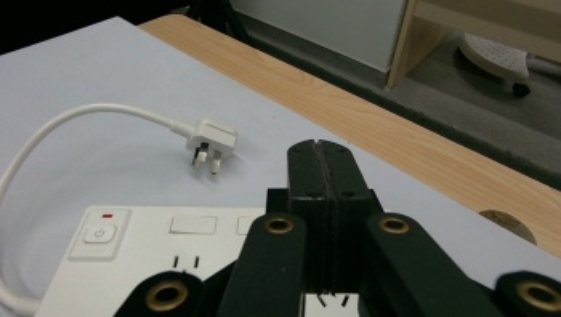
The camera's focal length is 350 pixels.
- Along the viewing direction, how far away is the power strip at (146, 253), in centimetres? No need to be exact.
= 22
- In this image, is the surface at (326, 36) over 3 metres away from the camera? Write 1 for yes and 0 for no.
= 0
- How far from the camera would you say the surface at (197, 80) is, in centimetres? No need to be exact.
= 40
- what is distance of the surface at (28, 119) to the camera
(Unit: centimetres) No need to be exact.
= 35
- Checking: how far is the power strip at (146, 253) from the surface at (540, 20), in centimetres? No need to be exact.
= 131
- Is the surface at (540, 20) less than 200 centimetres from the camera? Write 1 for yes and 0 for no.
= 1
